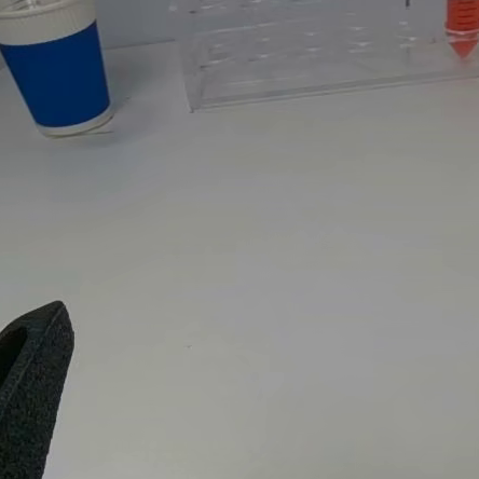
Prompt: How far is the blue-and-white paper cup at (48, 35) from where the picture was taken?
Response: Approx. 47.1 cm

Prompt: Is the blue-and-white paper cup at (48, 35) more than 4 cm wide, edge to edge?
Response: Yes

